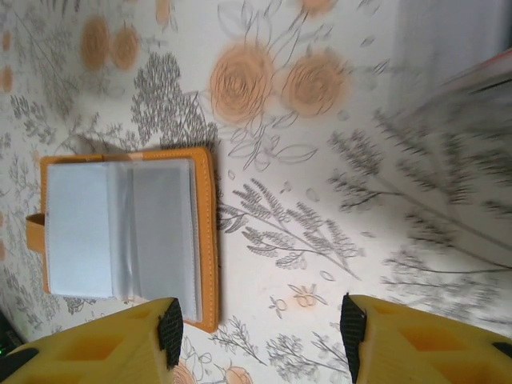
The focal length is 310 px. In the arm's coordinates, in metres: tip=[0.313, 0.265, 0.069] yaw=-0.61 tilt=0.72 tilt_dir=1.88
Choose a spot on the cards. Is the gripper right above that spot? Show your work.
Cards: at (472, 84)
Spot straight below the gripper: (332, 268)
Offset right in the picture ≈ 0.051 m
Offset up in the picture ≈ 0.071 m
Picture right, in the arm's axes = (cos(yaw), sin(yaw)) = (cos(-0.61), sin(-0.61)) = (0.820, -0.573)
Picture up, in the arm's axes = (-sin(yaw), cos(yaw)) = (0.573, 0.820)
Move = offset right * picture right + offset up * picture up = 0.051 * (0.820, -0.573) + 0.071 * (0.573, 0.820) = (0.083, 0.029) m
Target = tip + move = (0.313, 0.265) + (0.083, 0.029) = (0.396, 0.294) m
Length of the move = sqrt(0.083^2 + 0.029^2) = 0.088 m
Lined up (within 0.02 m)? 0.088 >= 0.02, so no
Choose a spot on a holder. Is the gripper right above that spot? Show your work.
Holder: at (128, 232)
Spot straight below the gripper: (332, 268)
Offset right in the picture ≈ -0.138 m
Offset up in the picture ≈ 0.007 m
Picture right, in the arm's axes = (cos(yaw), sin(yaw)) = (cos(-0.61), sin(-0.61)) = (0.820, -0.573)
Picture up, in the arm's axes = (-sin(yaw), cos(yaw)) = (0.573, 0.820)
Move = offset right * picture right + offset up * picture up = -0.138 * (0.820, -0.573) + 0.007 * (0.573, 0.820) = (-0.109, 0.085) m
Target = tip + move = (0.313, 0.265) + (-0.109, 0.085) = (0.204, 0.350) m
Length of the move = sqrt((-0.109)^2 + 0.085^2) = 0.138 m
Lined up (within 0.02 m)? 0.138 >= 0.02, so no
